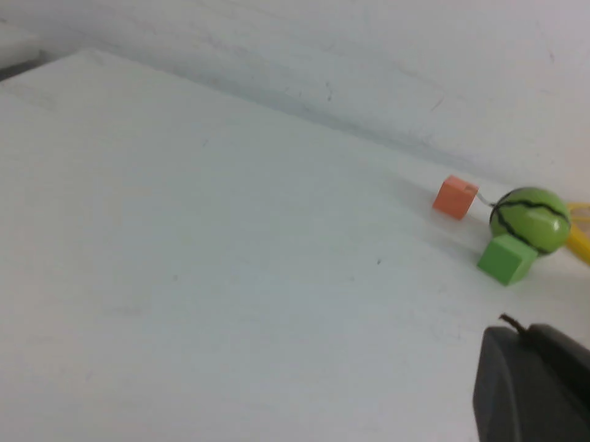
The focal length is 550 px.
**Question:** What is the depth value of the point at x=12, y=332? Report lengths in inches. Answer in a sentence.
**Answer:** From the lens, the point at x=12, y=332 is about 11.9 in away.

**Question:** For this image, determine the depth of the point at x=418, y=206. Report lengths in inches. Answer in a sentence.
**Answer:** The z-distance from the camera to the point at x=418, y=206 is 24.4 in.

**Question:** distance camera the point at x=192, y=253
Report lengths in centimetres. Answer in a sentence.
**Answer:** Seen from the camera, the point at x=192, y=253 lies at a depth of 41.6 cm.

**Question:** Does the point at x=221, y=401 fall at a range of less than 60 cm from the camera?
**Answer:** yep

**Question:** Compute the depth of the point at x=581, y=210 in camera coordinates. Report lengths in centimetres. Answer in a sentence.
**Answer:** The distance between the lens and the point at x=581, y=210 is 70.6 cm.

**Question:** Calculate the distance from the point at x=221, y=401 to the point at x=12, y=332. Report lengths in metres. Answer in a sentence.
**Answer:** Taking depth into account, the point at x=221, y=401 and the point at x=12, y=332 are 0.119 m apart.

